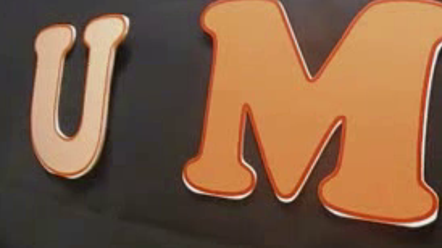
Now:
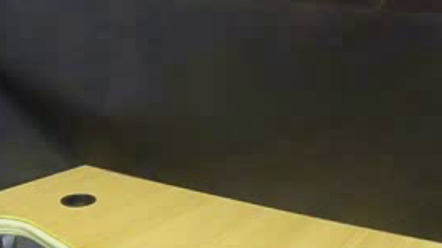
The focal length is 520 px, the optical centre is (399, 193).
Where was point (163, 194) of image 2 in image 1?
out of view
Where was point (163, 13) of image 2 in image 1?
[127, 234]
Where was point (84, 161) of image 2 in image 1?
out of view
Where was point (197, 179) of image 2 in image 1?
out of view
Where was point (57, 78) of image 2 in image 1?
out of view
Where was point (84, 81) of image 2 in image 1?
out of view
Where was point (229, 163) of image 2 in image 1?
out of view
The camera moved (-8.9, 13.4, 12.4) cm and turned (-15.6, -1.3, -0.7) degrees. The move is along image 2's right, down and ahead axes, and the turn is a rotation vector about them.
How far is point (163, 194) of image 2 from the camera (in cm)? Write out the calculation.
Same point in image 1: out of view, so can't triangulate
Depth: about 67.8 cm
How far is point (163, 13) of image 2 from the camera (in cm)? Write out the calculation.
Same point in image 1: (127, 234)
Lens distortion: too large to triangulate
Depth: about 58.4 cm
